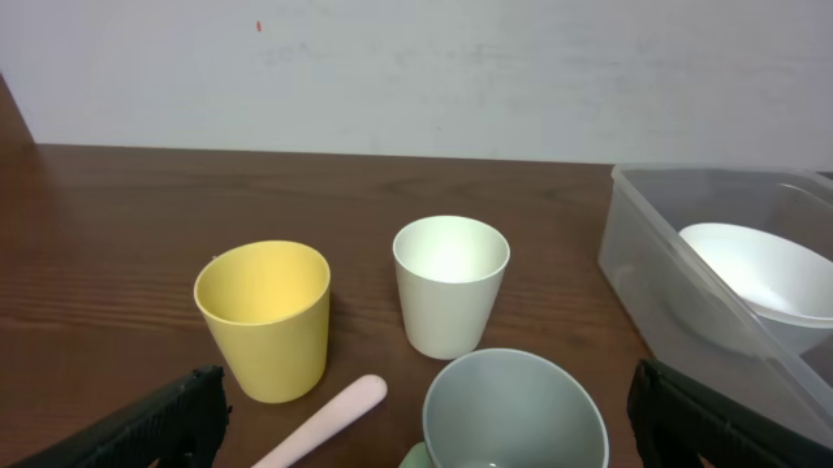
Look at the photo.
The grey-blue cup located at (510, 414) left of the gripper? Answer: no
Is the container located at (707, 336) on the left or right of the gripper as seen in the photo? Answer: right
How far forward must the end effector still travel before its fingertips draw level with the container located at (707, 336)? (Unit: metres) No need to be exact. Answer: 0.13 m
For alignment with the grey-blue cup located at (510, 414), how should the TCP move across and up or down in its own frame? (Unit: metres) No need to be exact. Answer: 0.05 m right, 0.11 m down
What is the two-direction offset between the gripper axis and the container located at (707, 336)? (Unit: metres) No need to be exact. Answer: 0.17 m right, 0.09 m down
